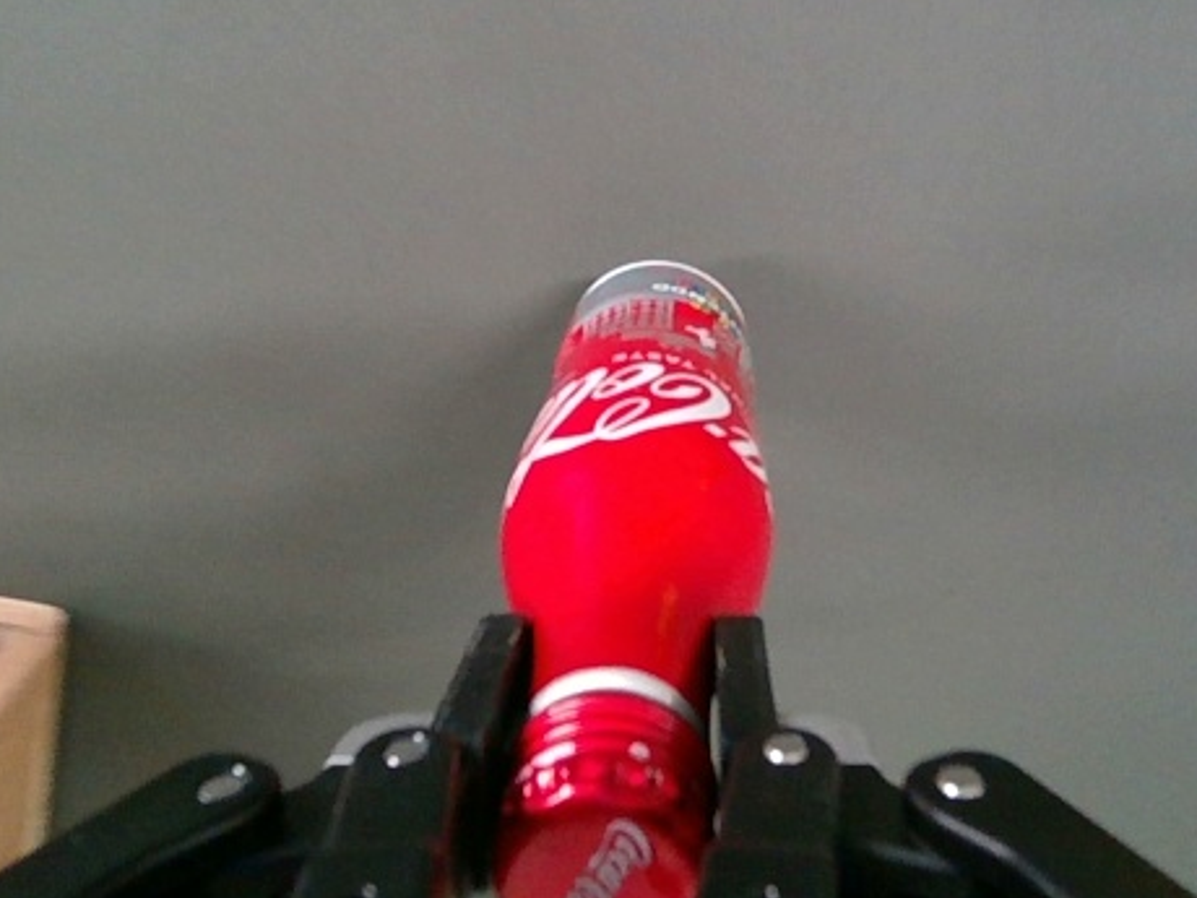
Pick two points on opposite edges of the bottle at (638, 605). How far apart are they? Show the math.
Actual size ≈ 3.8 cm
Edges: (512, 603), (756, 608)
Size in the image = √((756 - 512)² + (608 - 603)²) = 244 px
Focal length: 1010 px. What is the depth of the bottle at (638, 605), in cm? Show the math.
Distance from the camera = focal length · actual size / size in the image = 1010 · 3.8 / 244 = 15.7 cm
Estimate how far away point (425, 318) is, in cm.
32.4
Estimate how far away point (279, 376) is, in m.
0.323
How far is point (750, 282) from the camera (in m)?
0.333
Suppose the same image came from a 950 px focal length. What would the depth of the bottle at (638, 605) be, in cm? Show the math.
Distance from the camera = focal length · actual size / size in the image = 950 · 3.8 / 244 = 14.8 cm
